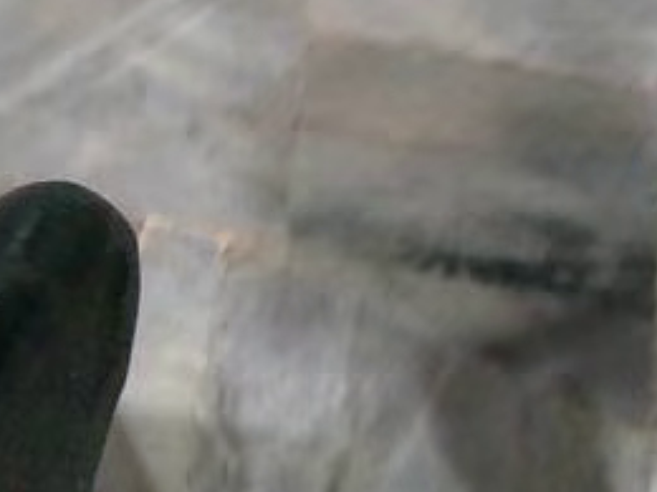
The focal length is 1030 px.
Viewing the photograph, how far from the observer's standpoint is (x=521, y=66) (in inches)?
29.71

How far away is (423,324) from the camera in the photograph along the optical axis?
727 millimetres

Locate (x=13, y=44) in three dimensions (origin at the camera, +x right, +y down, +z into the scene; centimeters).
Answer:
(-25.0, -16.2, 83.3)

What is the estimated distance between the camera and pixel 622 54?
0.742 metres

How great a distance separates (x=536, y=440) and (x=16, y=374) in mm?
657

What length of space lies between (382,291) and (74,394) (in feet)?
2.139

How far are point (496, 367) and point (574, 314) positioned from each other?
65 mm

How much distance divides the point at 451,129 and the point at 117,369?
667mm

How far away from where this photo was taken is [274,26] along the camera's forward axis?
796 millimetres

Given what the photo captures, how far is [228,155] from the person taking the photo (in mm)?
781

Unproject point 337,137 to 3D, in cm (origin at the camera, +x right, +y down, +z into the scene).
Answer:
(0.8, -8.1, 76.8)

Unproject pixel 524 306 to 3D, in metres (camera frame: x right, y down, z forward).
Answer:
(0.137, 0.042, 0.716)

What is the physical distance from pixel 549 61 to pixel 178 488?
406 millimetres

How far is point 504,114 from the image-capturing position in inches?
29.48

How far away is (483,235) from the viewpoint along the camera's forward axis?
731 millimetres

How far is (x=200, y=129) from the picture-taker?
79.0 cm

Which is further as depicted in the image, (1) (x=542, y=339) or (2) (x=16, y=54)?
(2) (x=16, y=54)

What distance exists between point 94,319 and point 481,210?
658 millimetres

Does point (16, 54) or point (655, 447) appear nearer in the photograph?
point (655, 447)

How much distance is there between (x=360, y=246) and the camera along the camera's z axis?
74.7 cm
